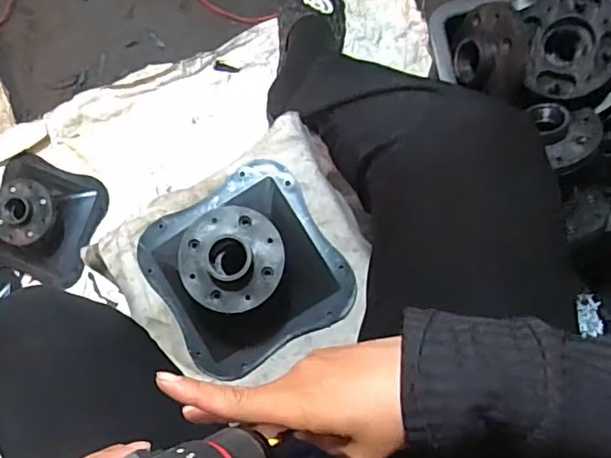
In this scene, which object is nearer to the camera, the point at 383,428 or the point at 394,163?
the point at 383,428

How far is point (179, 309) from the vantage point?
55.5 centimetres

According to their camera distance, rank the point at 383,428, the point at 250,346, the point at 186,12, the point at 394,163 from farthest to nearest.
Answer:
the point at 186,12, the point at 250,346, the point at 394,163, the point at 383,428

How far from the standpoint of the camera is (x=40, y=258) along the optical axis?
80.6 centimetres

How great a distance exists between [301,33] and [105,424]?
57.0 cm

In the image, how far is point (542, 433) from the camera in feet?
0.911

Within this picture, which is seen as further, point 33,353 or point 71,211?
point 71,211

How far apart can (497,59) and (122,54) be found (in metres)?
0.576

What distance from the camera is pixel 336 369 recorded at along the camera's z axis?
0.308m

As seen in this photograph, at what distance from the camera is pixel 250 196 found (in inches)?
22.53

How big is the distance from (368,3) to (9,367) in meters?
0.726

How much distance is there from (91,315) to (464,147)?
1.191 ft

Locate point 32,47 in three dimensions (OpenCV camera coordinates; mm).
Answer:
(-445, -293, 882)

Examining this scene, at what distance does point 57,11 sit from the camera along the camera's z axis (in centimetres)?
89.5

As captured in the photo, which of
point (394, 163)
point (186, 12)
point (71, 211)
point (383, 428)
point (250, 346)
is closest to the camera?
point (383, 428)

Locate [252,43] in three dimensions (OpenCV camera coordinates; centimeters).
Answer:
(-8.6, -27.8, 87.8)

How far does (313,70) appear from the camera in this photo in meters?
0.735

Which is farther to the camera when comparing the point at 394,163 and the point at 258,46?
the point at 258,46

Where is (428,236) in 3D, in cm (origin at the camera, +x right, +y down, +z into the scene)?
(9.2, 0.8, 44.8)

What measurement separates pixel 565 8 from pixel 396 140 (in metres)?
0.234

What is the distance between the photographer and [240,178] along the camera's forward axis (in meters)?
0.577

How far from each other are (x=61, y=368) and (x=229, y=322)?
6.75 inches

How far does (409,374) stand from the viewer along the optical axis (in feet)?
0.910
